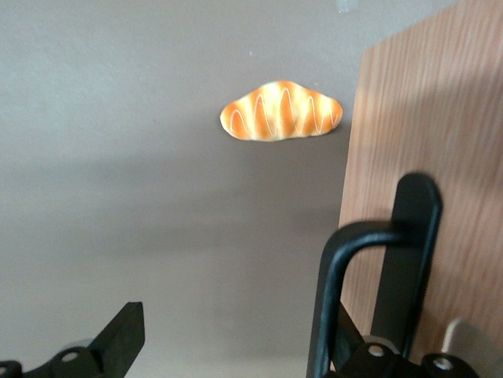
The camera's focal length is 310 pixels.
Tell me how far the end effector's fingertips are from the black bar handle @ (331, 272). Give it in centimetres. Roughly is fine.

6 cm.

